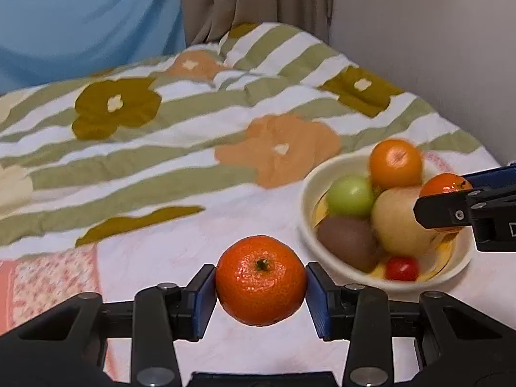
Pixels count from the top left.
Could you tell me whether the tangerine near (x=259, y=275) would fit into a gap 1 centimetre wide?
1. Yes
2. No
2. No

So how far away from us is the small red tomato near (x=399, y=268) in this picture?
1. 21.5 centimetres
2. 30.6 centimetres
2. 30.6 centimetres

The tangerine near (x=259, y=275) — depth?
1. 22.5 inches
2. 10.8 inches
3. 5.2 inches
3. 5.2 inches

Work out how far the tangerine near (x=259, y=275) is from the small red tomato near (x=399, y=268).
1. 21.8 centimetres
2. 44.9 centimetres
1. 21.8 centimetres

